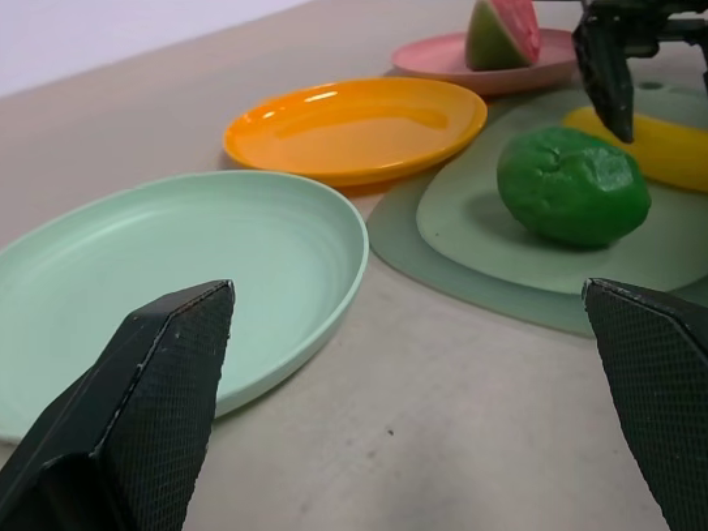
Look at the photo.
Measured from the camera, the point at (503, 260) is 24 centimeters away.
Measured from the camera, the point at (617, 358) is 9 centimeters away.
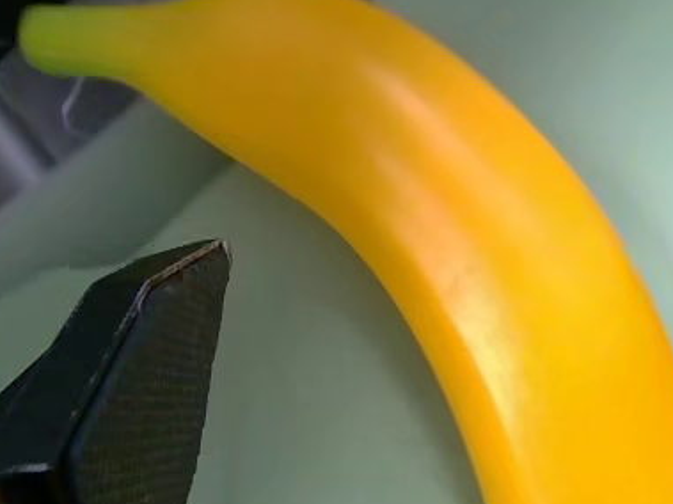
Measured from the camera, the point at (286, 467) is 12 centimeters away.
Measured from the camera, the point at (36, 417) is 6 centimeters away.
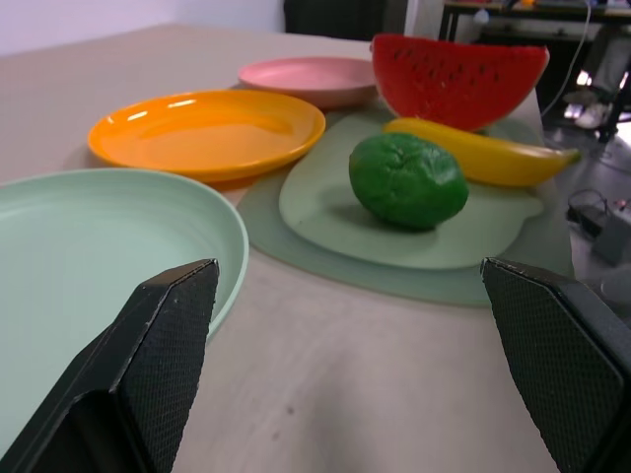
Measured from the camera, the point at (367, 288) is 19 centimeters away.
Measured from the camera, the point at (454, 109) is 35 centimeters away.
